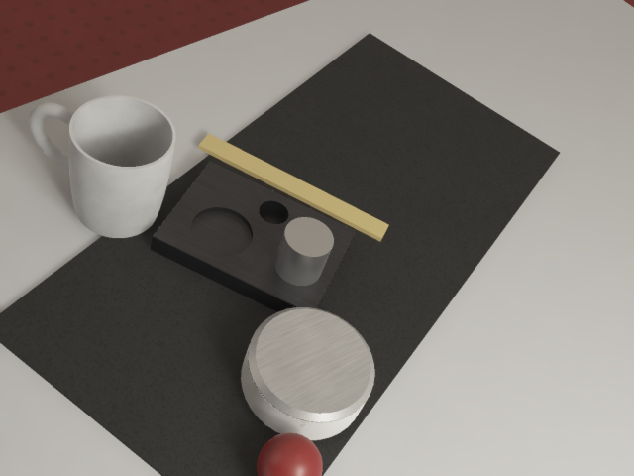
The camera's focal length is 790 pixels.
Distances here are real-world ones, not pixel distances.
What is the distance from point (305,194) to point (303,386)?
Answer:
7.7 inches.
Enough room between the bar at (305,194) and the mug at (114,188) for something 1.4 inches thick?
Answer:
Yes.
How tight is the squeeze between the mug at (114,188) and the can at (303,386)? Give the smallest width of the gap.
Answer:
4.7 inches.
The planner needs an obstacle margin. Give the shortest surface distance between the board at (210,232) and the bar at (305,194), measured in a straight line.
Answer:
0.6 inches.
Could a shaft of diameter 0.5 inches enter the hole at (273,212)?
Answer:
Yes.
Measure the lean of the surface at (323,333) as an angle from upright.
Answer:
90°.
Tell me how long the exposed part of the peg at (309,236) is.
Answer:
1.4 inches.
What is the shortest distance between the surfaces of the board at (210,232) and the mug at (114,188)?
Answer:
0.3 inches.
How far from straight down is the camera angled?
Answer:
42°.
